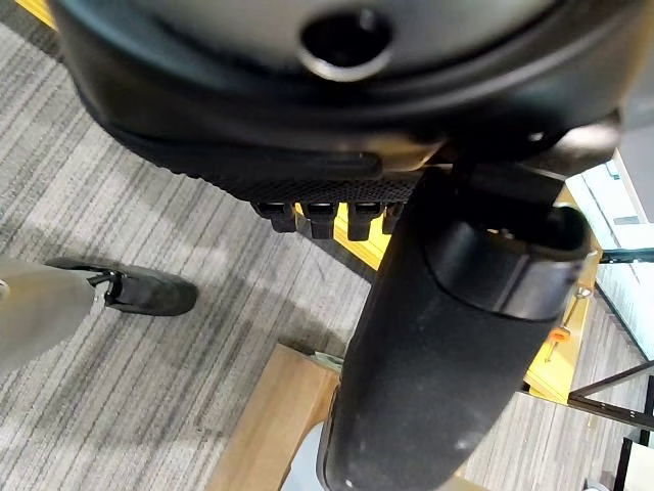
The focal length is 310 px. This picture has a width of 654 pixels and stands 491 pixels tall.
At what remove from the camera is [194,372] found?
0.512m

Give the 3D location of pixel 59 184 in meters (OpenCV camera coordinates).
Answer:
(-0.419, -0.112, 0.451)

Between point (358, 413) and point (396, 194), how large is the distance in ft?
0.226

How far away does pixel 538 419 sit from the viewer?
1.170m

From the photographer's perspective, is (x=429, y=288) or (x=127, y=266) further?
(x=127, y=266)

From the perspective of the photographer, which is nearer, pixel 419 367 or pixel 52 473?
pixel 419 367

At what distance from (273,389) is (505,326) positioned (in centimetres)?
53.1

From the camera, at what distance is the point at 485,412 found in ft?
0.258

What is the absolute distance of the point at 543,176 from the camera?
0.202 ft

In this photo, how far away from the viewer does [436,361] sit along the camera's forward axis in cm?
7.5

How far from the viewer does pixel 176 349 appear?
1.646 ft

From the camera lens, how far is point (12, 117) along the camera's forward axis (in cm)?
42.8

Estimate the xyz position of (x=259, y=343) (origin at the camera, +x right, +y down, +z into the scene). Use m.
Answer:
(-0.155, 0.152, 0.566)

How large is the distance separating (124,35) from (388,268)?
64mm

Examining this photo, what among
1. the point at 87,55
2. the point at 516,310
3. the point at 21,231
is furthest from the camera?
the point at 21,231

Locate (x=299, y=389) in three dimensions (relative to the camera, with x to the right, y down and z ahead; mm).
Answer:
(-69, 202, 486)

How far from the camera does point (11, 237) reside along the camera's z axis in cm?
42.2

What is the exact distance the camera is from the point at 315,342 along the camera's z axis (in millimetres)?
638

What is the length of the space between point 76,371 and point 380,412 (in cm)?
55.7

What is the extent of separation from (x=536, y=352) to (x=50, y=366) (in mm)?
606

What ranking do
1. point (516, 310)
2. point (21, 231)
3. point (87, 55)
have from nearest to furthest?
point (87, 55)
point (516, 310)
point (21, 231)

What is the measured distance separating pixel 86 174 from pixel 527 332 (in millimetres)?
605
